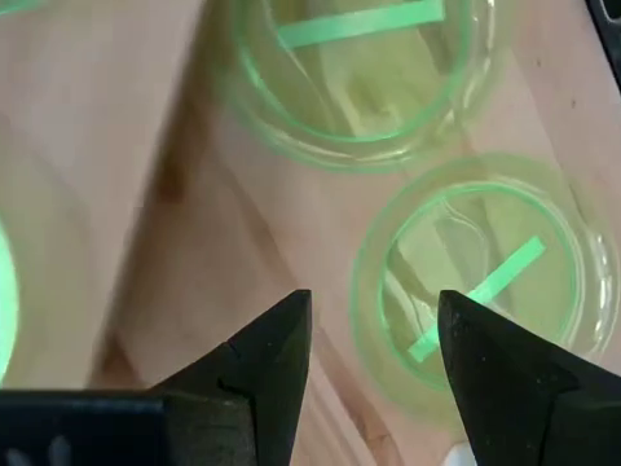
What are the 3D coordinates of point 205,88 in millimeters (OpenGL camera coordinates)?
(-55, 76, -225)

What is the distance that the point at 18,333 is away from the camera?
18.4 cm

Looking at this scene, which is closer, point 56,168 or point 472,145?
point 56,168

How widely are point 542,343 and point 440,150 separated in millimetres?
177

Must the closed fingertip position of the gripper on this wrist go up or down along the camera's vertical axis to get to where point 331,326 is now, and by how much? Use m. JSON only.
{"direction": "down", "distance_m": 0.034}

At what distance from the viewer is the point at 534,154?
23.5 centimetres

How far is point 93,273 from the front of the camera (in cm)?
18.6

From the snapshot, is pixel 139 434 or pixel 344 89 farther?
pixel 344 89

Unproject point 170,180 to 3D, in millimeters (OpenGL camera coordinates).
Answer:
(-74, 28, -229)

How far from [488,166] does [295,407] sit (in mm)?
198

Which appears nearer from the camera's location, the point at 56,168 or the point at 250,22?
the point at 56,168

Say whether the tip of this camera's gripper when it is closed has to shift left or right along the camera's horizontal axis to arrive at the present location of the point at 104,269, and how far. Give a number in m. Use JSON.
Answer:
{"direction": "left", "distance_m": 0.107}

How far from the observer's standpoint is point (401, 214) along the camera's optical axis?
0.774 feet

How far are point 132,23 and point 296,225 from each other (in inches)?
4.70

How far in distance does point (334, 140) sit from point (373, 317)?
0.339 ft

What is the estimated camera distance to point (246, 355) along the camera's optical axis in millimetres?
69

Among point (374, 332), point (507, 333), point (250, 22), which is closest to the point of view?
point (507, 333)

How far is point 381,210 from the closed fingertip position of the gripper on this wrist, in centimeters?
13.3

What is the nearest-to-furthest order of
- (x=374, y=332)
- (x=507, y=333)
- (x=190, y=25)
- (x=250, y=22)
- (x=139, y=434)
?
1. (x=139, y=434)
2. (x=507, y=333)
3. (x=190, y=25)
4. (x=250, y=22)
5. (x=374, y=332)

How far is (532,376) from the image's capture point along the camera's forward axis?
61 millimetres

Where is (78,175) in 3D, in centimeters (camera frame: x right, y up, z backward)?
(-9.6, 2.4, -18.1)

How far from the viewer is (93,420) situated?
3.5 cm

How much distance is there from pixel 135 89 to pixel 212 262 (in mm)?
95

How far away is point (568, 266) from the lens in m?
0.243

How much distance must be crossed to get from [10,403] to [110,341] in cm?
22.2

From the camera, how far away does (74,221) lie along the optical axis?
0.183 meters

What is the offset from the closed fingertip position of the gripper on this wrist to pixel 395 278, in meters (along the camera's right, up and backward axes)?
(0.031, -0.007, -0.132)
